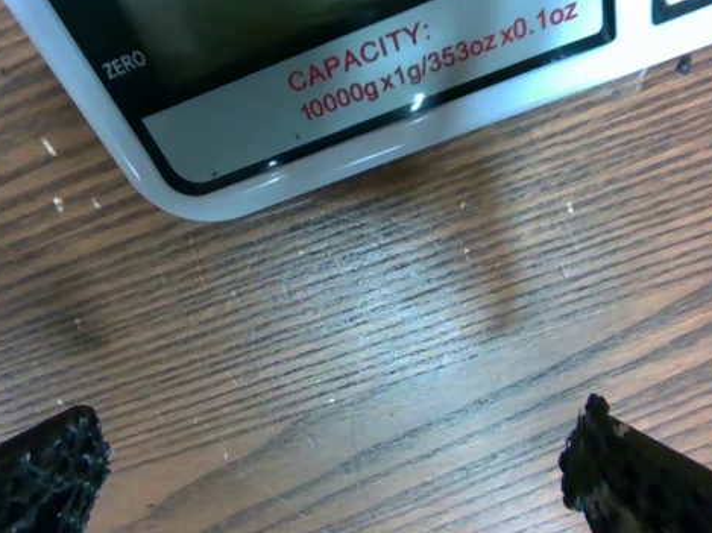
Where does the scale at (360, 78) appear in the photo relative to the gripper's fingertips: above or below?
above

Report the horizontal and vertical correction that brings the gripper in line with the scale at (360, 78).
right 3 millimetres and up 65 millimetres

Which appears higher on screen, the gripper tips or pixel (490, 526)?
the gripper tips

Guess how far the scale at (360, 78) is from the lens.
roughly 69 millimetres

